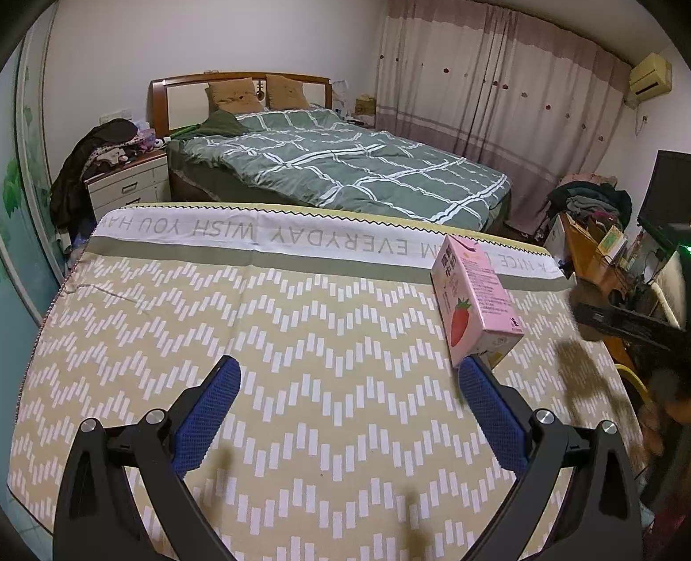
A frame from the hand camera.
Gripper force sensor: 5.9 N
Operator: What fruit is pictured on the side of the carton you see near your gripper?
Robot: A strawberry
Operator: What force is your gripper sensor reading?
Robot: 5.9 N
Operator: Give the depth of point (x=331, y=340) relative to the camera. Write numbers in words.
Robot: nineteen centimetres
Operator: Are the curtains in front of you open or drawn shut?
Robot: Drawn shut
Operator: What's the distance to point (x=155, y=333) from the camera position? Write numbers in words.
Robot: sixteen centimetres
Operator: Give the depth of the nightstand located at (x=128, y=188) relative to the camera. Write numbers in words.
Robot: one hundred twenty-one centimetres
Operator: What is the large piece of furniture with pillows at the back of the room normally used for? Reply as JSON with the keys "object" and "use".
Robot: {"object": "bed", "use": "sleeping or resting"}
